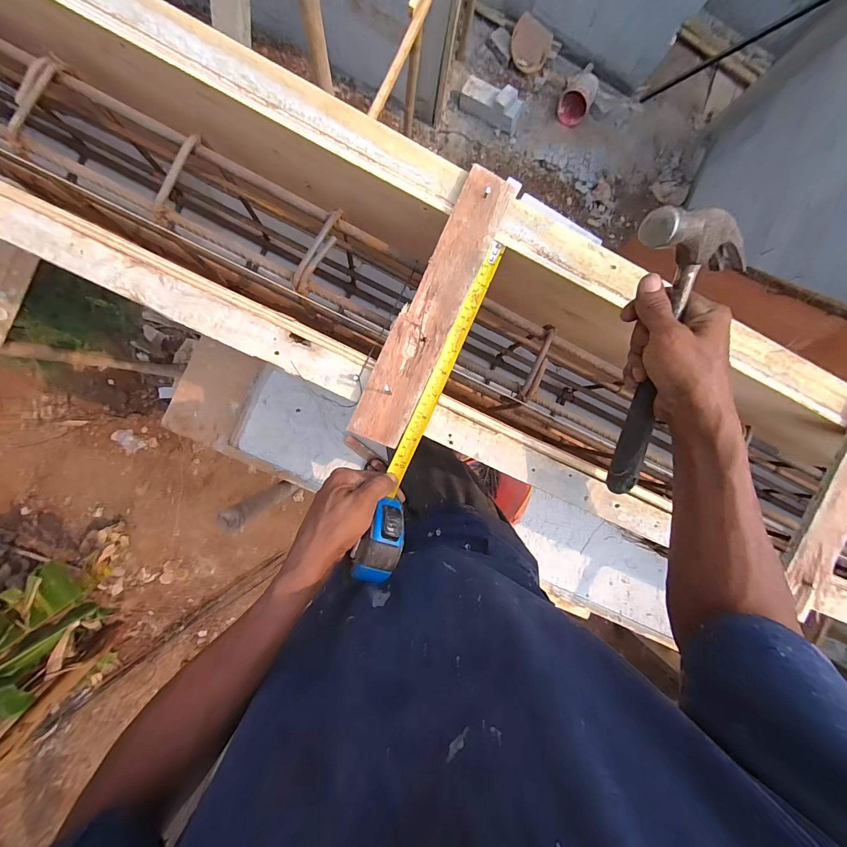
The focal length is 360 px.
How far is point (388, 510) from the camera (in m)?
0.356
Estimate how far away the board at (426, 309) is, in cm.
37.0
